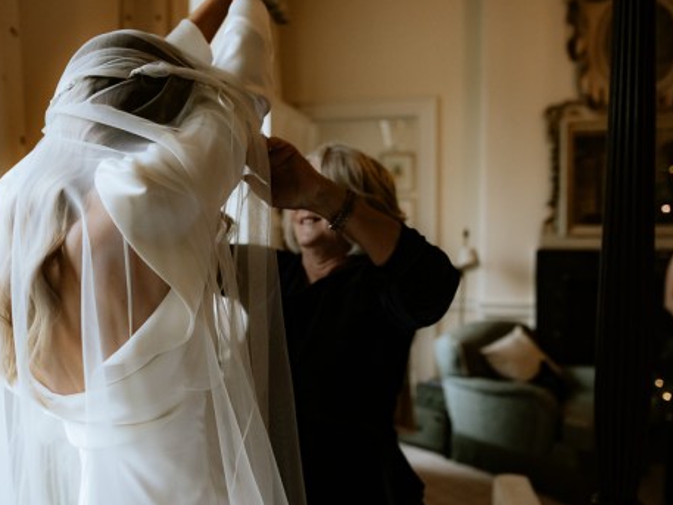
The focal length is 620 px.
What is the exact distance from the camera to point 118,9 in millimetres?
1800

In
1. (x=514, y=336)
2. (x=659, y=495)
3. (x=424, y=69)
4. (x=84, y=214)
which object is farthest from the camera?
(x=424, y=69)

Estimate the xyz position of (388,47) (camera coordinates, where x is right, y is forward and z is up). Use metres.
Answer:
(0.40, 4.90, 1.60)

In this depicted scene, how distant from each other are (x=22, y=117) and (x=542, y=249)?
150 inches

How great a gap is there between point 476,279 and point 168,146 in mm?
4242

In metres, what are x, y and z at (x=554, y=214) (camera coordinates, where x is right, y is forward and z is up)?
(1.57, 4.57, 0.28)

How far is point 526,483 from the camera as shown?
177 centimetres

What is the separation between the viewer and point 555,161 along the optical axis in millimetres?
4549

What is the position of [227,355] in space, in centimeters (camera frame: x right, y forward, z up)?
(-14, 81, -14)

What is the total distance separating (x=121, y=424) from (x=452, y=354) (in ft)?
10.3

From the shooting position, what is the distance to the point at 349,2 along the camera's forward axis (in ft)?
16.2

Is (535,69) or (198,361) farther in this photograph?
(535,69)

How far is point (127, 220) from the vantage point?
2.13 feet

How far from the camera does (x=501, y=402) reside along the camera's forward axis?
3462mm

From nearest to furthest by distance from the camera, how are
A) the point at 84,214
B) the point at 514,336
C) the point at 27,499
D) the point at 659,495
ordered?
the point at 84,214 < the point at 27,499 < the point at 659,495 < the point at 514,336

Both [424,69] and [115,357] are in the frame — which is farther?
[424,69]

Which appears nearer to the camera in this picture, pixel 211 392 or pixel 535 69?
pixel 211 392

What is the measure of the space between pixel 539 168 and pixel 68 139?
170 inches

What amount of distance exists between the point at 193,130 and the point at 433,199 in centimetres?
422

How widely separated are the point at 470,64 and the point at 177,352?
4.50 m

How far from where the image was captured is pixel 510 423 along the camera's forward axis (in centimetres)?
345

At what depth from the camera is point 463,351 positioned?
373 cm

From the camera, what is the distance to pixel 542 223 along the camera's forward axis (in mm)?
4600
